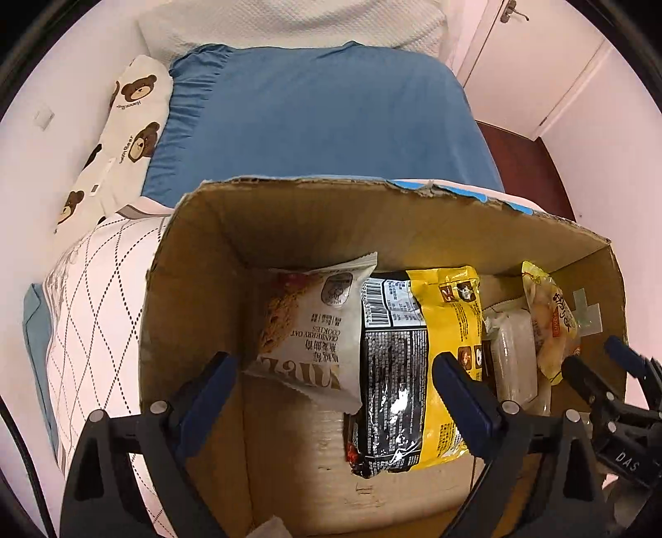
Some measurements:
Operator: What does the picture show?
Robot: An open cardboard box holding several food packets sits in front of a bed with blue bedding, with dark gripper parts along the lower edge.
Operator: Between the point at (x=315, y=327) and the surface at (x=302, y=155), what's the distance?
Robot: 0.596m
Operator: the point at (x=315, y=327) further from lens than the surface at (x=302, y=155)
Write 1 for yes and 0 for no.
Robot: 0
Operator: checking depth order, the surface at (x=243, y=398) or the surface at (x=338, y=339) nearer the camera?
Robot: The surface at (x=338, y=339)
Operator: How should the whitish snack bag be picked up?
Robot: Pinch it gently by its sealed top edge so the contents don't get crushed.
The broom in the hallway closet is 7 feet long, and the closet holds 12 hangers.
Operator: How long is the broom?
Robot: The broom is 7 feet long.
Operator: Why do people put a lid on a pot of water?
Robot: A lid traps heat, so the water boils faster.
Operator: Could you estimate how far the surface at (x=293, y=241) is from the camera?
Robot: 0.134m
